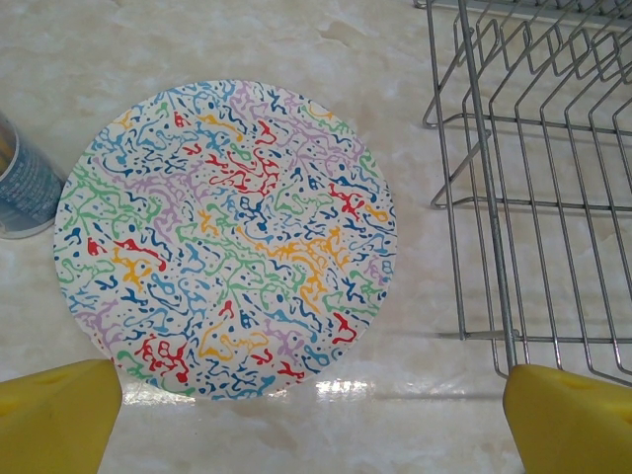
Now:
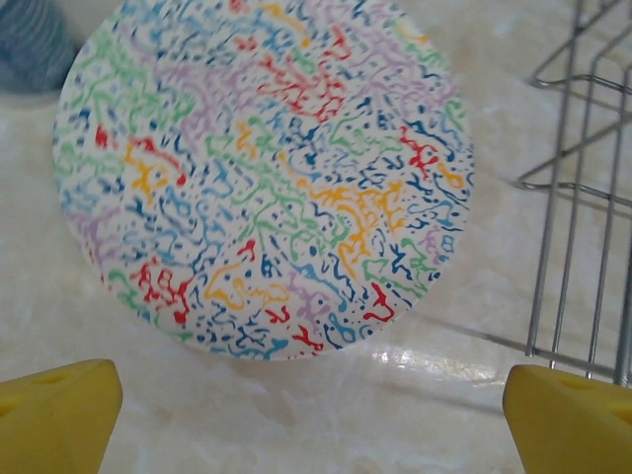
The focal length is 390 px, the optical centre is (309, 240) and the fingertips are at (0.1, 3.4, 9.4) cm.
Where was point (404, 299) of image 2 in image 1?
[362, 320]
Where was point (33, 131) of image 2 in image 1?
[36, 255]
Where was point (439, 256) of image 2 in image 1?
[383, 278]
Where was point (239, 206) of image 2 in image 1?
[213, 276]
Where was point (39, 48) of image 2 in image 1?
[36, 192]
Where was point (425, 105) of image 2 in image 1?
[343, 163]
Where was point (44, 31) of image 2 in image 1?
[38, 178]
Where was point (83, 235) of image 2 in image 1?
[91, 328]
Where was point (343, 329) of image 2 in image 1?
[318, 356]
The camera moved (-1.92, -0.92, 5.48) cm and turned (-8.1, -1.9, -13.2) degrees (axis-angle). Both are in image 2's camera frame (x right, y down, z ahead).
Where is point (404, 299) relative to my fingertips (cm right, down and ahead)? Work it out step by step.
Same point in image 1: (362, 320)
Lens distortion: small
With the camera's turn undone = (362, 320) rotated by (8.1, 1.9, 13.2) degrees = (361, 276)
Shift in x = 361 - 404 = -43 px
Pixels from centre = 361 - 309 = 52 px
Depth = (focal length * move right - pixels from centre * move ahead) / shift = (390 * (-1.92) - 52 * 5.48) / (-43) = (-748.8 - 284.96) / (-43) = -1033.76 / (-43) = 24.0 cm
Right of the camera = (x - centre x) * depth / focal length = (404 - 309) * 24.0 / 390 = 5.8 cm
Down from the camera = (y - centre y) * depth / focal length = (299 - 240) * 24.0 / 390 = 3.6 cm
From the fingertips = (right, down, depth) - fingertips = (5.8, 3.6, 24.0) - (0.1, 3.4, 9.4) = (5.7, 0.2, 14.6) cm
Is that point where the fingertips would close? no
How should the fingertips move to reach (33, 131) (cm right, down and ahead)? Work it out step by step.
Same point in image 1: (36, 255)
Lens distortion: small
With the camera's turn undone = (36, 255) rotated by (8.1, 1.9, 13.2) degrees = (61, 139)
Shift in x = 61 - 33 = 28 px
Pixels from centre = 61 - 309 = -248 px
Depth = (focal length * move right - pixels from centre * move ahead) / shift = (390 * (-1.92) - (-248) * 5.48) / 28 = (-748.8 - (-1359.04)) / 28 = 610.24 / 28 = 21.8 cm
Right of the camera ≈ -15.7 cm
Down from the camera ≈ -6.2 cm
From the fingertips = (right, down, depth) - fingertips = (-15.7, -6.2, 21.8) - (0.1, 3.4, 9.4) = (-15.8, -9.6, 12.4) cm
Is that point where the fingertips would close? no
